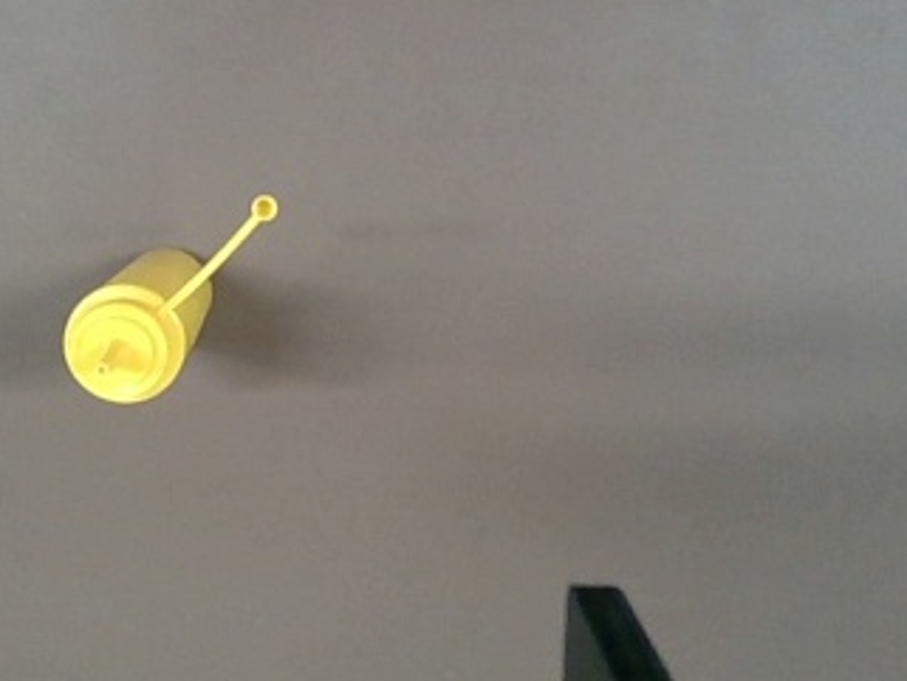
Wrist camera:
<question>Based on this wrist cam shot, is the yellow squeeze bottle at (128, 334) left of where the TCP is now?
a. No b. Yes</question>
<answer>b. Yes</answer>
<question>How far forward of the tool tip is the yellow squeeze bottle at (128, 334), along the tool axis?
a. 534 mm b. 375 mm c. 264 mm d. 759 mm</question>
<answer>c. 264 mm</answer>
